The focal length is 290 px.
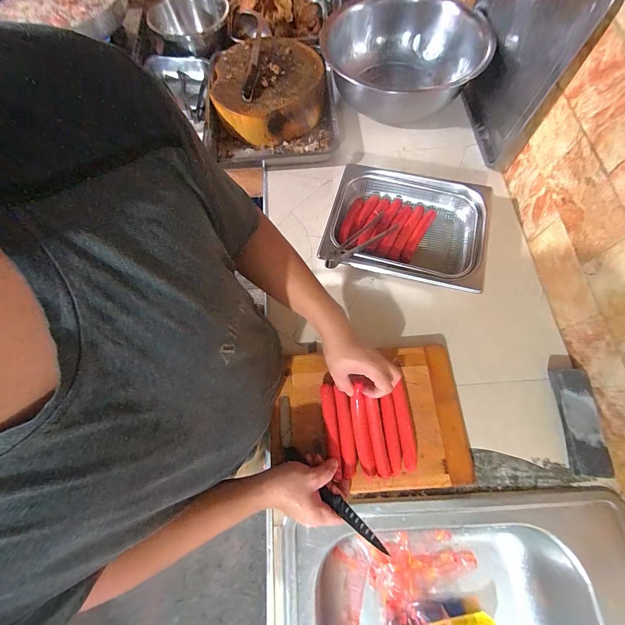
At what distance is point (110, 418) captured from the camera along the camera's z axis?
0.194 metres

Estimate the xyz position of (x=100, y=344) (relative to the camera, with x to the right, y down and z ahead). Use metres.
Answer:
(-0.127, 0.019, 0.176)

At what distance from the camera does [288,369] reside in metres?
0.543

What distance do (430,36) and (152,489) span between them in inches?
46.54

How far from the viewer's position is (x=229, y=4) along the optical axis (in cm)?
88.8

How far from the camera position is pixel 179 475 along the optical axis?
27.6 cm

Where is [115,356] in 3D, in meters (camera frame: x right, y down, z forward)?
(-0.124, 0.028, 0.186)

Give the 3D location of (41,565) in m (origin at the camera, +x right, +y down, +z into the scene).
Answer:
(-0.174, 0.163, 0.189)

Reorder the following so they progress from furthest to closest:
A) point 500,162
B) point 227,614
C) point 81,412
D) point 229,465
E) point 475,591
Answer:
point 227,614, point 500,162, point 475,591, point 229,465, point 81,412

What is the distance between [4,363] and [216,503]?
0.342m

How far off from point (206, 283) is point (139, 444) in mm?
131

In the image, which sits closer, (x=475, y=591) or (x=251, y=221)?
(x=251, y=221)

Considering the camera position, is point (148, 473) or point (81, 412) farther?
point (148, 473)

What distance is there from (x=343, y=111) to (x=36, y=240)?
0.874 m

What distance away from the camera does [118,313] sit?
18.1cm

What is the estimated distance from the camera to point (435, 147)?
0.754 m

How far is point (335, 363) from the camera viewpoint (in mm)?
454

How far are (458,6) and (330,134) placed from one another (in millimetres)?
448

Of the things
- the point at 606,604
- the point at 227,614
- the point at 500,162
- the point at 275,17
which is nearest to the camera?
the point at 606,604

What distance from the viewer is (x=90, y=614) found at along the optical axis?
1083 mm

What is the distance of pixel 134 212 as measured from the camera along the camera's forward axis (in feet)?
0.616

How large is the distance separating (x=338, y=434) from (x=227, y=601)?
114.9cm

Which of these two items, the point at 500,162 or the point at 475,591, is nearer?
the point at 475,591
